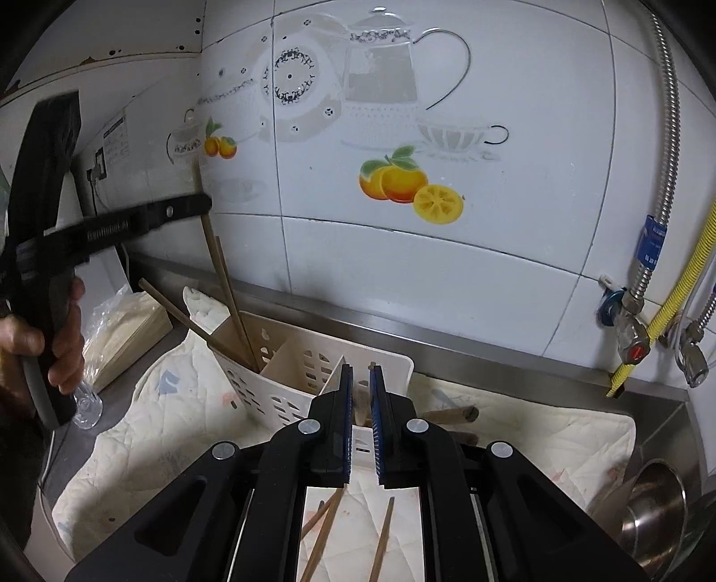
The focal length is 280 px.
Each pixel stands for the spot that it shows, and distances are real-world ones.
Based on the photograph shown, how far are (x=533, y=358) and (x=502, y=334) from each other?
5.0 centimetres

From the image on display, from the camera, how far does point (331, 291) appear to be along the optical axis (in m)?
0.34

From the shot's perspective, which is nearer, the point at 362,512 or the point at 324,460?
the point at 324,460

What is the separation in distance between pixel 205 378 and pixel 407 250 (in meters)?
0.35

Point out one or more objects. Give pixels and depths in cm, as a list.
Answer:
- white tiled wall (447, 269): 26.3 cm
- quilted cloth (147, 443): 26.8 cm
- white slotted basket (286, 394): 21.7 cm
- dark wooden handle (452, 416): 30.3 cm

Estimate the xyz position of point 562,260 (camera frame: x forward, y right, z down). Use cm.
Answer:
(20.5, 19.4, -4.1)

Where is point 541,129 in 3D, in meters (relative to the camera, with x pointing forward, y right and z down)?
(0.153, 0.151, -0.143)

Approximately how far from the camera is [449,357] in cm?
29.0

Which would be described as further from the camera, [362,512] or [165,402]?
[165,402]

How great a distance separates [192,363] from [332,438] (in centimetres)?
41.1

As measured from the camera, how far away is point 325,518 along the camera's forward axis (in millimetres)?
227

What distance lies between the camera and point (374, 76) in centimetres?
18.1

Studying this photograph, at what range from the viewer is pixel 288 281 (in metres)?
0.36

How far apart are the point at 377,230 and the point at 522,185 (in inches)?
5.83

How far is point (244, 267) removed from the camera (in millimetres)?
383

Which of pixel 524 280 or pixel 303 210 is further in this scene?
pixel 303 210

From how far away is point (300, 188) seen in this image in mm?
275

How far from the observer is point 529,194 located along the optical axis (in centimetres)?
19.0
